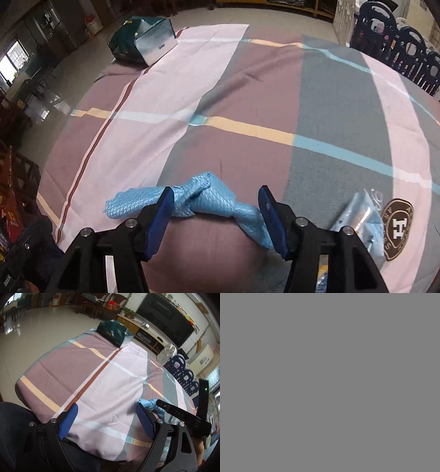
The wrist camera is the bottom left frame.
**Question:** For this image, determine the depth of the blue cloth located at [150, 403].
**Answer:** 198 mm

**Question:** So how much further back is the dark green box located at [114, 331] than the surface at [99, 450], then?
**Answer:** 199 mm

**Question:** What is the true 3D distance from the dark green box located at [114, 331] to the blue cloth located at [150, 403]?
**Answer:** 311 mm

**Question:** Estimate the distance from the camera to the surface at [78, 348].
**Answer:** 248 mm

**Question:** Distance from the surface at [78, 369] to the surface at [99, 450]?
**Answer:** 192 mm

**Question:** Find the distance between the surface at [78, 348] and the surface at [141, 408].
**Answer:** 246 mm

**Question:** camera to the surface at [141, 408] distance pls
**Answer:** 99 mm

